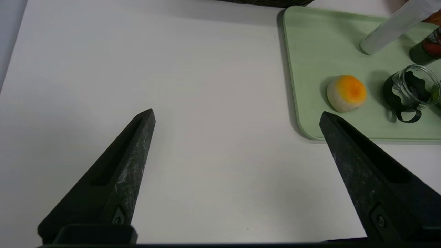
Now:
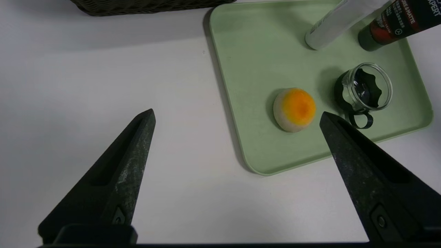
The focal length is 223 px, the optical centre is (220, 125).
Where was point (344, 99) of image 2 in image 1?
[394, 93]
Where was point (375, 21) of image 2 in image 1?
[427, 38]
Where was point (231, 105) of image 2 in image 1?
[293, 78]
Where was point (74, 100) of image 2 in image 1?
[174, 49]
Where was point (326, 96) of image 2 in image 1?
[375, 92]
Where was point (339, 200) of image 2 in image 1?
hidden
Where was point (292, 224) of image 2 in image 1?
[334, 191]
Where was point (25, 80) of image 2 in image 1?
[145, 29]
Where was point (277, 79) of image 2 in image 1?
[332, 69]
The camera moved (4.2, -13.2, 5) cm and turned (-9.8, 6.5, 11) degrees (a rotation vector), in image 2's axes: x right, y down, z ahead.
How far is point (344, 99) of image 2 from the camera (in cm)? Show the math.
Match in image 1: (394, 93)
Lens distortion: small
Corrected for the turn = (394, 93) rotated by (9.8, -6.5, -11) degrees = (352, 27)
Parallax in y = 27 - 99 = -72 px
Pixels from centre = 27 - 125 = -98 px
Depth = (focal length * move down - pixels from centre * move ahead) / parallax = (223 * (-13.2) - (-98) * 5) / (-72) = (-2943.6 - (-490)) / (-72) = -2453.6 / (-72) = 34.1 cm
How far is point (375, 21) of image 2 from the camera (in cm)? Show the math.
Match in image 1: (427, 38)
Lens distortion: small
Corrected for the turn = (427, 38) rotated by (9.8, -6.5, -11) degrees = (378, -36)
Parallax in y = -36 - 21 = -57 px
Pixels from centre = -36 - 125 = -161 px
Depth = (focal length * move down - pixels from centre * move ahead) / parallax = (223 * (-13.2) - (-161) * 5) / (-57) = (-2943.6 - (-805)) / (-57) = -2138.6 / (-57) = 37.5 cm
